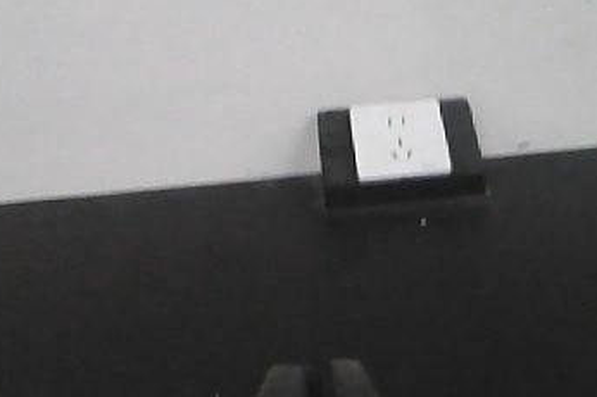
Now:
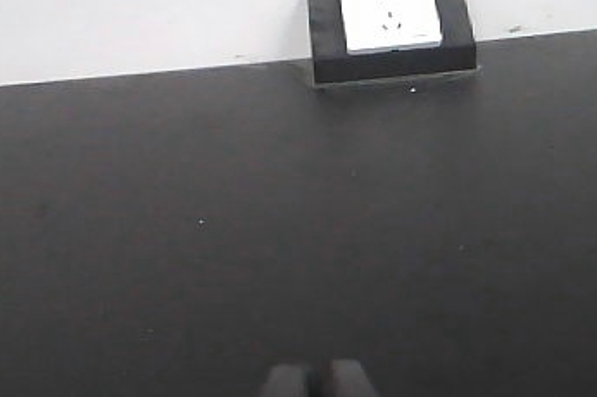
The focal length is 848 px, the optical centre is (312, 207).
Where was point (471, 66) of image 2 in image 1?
[481, 191]
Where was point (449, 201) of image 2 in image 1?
[463, 379]
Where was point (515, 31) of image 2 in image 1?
[522, 147]
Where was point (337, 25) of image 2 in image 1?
[348, 151]
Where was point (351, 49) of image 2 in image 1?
[361, 176]
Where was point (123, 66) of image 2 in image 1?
[134, 180]
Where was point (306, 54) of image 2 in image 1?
[315, 168]
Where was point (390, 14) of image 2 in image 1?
[400, 141]
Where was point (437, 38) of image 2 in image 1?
[447, 167]
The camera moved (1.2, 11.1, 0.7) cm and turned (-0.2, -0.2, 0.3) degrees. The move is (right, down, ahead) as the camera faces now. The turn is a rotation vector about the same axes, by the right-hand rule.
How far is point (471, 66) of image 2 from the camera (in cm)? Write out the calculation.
Same point in image 1: (481, 191)
Lens distortion: small
Corrected for the turn = (481, 191) rotated by (0.2, 0.2, -0.3) degrees = (484, 187)
Disparity in y = 187 - 66 = 121 px
Pixels from centre = 187 - 207 = -20 px
Depth = (focal length · move down - pixels from centre · move ahead) / disparity = (848 · 11.1 - (-20) · 0.7) / 121 = (9412.8 - (-14)) / 121 = 9426.8 / 121 = 77.9 cm
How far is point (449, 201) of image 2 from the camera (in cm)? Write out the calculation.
Same point in image 1: (463, 379)
Lens distortion: small
Corrected for the turn = (463, 379) rotated by (0.2, 0.2, -0.3) degrees = (467, 375)
Disparity in y = 375 - 201 = 174 px
Pixels from centre = 375 - 207 = 168 px
Depth = (focal length · move down - pixels from centre · move ahead) / disparity = (848 · 11.1 - 168 · 0.7) / 174 = (9412.8 - 117.6) / 174 = 9295.2 / 174 = 53.4 cm
